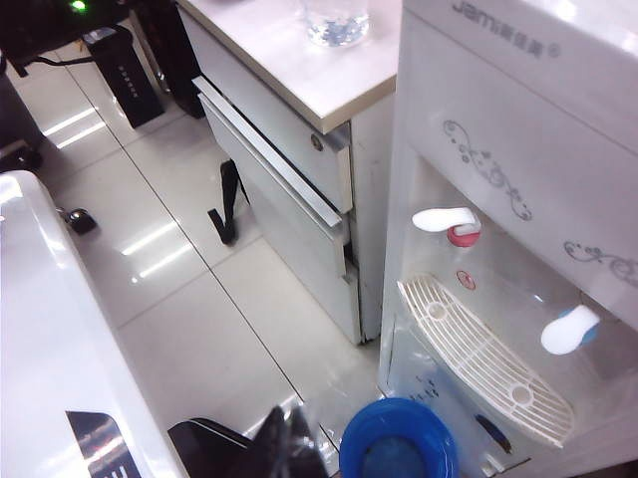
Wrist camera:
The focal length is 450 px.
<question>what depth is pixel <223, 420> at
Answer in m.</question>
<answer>1.089 m.</answer>
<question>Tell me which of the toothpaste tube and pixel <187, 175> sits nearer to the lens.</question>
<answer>This image doesn't seem to have a toothpaste tube in it.</answer>
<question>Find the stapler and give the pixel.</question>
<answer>I can't find the stapler in this picture.</answer>
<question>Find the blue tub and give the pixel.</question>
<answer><399, 442></answer>
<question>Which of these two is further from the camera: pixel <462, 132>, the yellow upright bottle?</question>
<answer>I don't see the yellow upright bottle anywhere in the frame.</answer>
